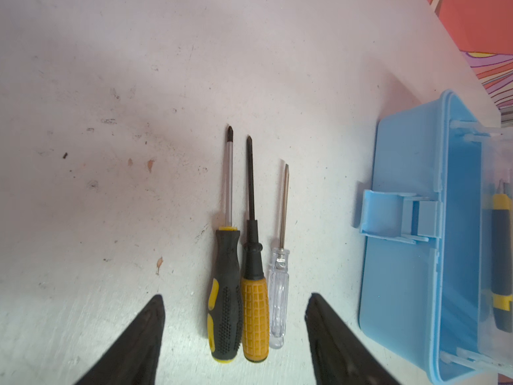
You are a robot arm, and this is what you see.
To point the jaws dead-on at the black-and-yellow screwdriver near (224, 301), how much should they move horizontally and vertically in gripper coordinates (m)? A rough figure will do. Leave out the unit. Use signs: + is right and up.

-0.01, -0.05

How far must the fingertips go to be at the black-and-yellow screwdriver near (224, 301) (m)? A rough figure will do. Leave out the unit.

0.06

